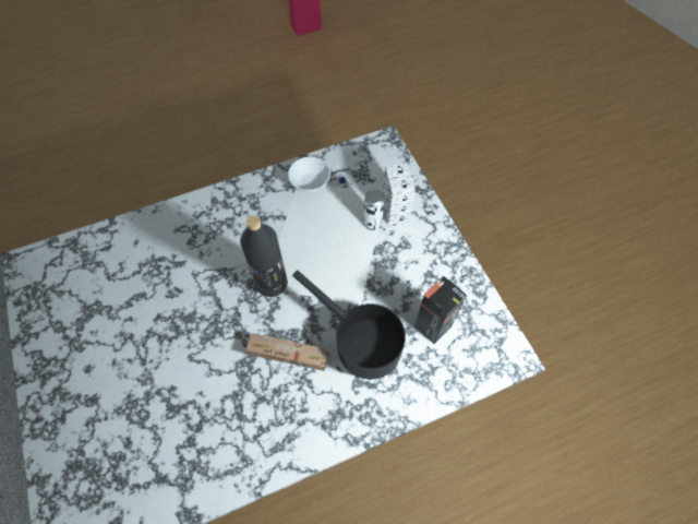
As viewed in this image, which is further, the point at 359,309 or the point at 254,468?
the point at 359,309

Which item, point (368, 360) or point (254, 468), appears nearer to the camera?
point (254, 468)

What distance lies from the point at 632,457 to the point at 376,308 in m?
1.48

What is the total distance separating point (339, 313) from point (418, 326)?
21.6cm

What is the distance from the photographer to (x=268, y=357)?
1.30 metres

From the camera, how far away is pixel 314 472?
118.9 cm

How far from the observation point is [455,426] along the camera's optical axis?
2133 millimetres

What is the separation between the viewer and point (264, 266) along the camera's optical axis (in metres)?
1.25

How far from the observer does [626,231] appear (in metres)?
2.58

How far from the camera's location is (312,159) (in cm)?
158.5

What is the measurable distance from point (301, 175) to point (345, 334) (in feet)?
1.77

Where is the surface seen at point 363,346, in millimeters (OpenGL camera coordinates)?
(38, -219, -1329)

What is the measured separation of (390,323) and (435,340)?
12.1 centimetres

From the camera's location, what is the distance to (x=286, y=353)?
1285 millimetres

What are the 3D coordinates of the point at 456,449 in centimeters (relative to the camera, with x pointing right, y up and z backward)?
(43.7, -76.2, -208.9)

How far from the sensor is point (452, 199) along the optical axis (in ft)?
8.81

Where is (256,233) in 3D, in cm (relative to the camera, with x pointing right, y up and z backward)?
(-20.9, 6.6, -116.6)

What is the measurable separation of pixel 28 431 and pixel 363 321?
0.86m

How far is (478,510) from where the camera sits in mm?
1982

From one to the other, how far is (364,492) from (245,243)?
4.228 feet

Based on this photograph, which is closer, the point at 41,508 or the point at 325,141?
the point at 41,508
